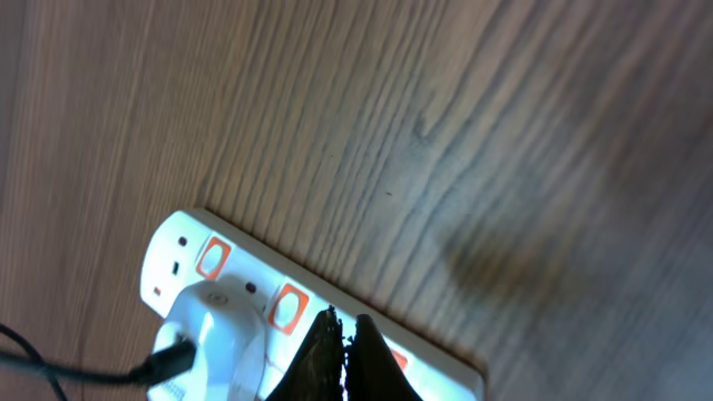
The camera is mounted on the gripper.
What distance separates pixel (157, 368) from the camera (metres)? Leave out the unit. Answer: 0.14
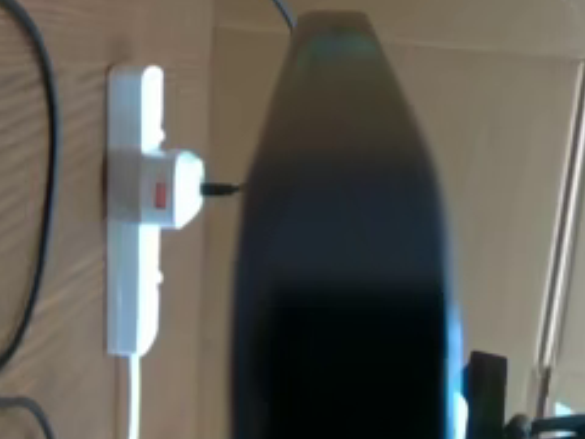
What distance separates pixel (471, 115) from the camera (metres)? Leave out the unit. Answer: 0.93
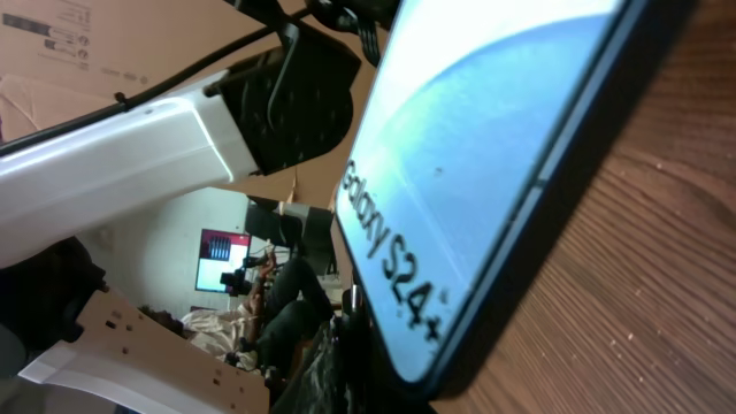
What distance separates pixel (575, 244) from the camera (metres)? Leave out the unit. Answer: 0.23
